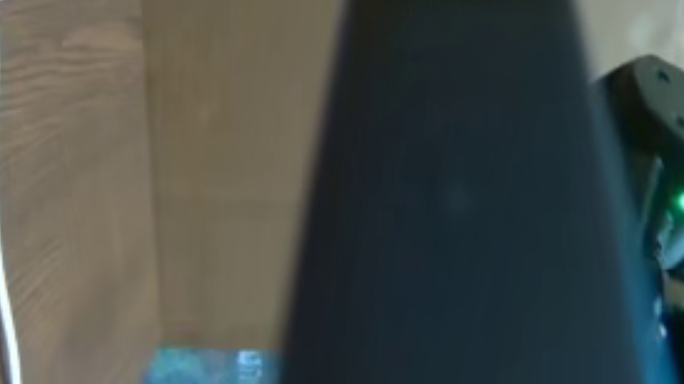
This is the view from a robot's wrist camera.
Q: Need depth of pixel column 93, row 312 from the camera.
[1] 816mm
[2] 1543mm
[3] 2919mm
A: 1
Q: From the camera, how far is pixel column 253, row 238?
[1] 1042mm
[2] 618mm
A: 1
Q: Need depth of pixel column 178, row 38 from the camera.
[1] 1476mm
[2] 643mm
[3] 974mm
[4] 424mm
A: 3
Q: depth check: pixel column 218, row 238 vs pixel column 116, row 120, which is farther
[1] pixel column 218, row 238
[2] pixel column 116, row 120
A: 1
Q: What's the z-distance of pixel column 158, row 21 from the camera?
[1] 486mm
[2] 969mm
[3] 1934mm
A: 2
